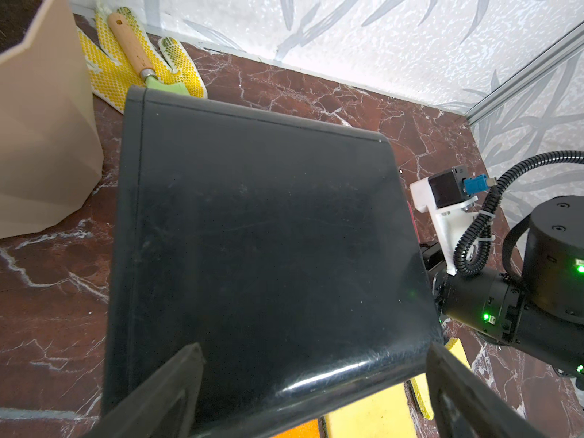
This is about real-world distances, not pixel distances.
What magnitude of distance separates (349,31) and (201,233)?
1.596 ft

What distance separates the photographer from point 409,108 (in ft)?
1.863

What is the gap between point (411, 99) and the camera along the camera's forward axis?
59.4 cm

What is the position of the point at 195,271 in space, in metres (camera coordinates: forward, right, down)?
(0.121, -0.045, 0.023)

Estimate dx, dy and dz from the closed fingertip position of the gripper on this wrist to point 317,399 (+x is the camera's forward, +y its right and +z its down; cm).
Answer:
(2.8, 0.5, 3.5)

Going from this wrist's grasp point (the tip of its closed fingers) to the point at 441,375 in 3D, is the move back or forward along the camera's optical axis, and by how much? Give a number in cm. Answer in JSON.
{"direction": "back", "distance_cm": 1.7}

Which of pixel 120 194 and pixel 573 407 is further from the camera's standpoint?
pixel 573 407

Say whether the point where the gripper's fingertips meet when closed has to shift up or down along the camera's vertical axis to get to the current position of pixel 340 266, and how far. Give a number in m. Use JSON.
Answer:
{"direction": "up", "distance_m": 0.022}

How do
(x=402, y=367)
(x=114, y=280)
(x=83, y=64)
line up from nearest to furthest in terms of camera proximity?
(x=114, y=280), (x=402, y=367), (x=83, y=64)

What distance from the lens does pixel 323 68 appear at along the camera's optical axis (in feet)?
1.666

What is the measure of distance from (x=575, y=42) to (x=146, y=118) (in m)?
0.849

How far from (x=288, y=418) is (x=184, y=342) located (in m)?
0.059

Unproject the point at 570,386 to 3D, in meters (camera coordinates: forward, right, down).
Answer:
(0.464, 0.581, 0.328)

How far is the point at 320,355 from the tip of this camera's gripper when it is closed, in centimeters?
4.0

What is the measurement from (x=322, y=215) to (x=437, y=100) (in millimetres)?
690

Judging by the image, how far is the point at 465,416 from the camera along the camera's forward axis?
6.6 cm

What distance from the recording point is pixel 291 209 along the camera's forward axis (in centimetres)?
15.1

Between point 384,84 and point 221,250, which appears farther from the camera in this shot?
point 384,84

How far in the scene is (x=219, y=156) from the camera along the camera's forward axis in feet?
0.479

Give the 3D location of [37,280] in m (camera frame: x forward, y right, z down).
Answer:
(0.248, -0.234, 0.053)

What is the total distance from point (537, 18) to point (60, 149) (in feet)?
2.631

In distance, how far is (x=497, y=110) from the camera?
64.9 centimetres

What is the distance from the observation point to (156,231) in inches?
4.77

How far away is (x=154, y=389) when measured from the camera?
75 mm

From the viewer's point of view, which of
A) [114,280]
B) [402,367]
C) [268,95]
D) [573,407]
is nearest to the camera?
[114,280]

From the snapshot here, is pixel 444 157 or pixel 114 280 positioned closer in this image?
pixel 114 280

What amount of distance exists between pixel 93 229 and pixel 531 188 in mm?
885
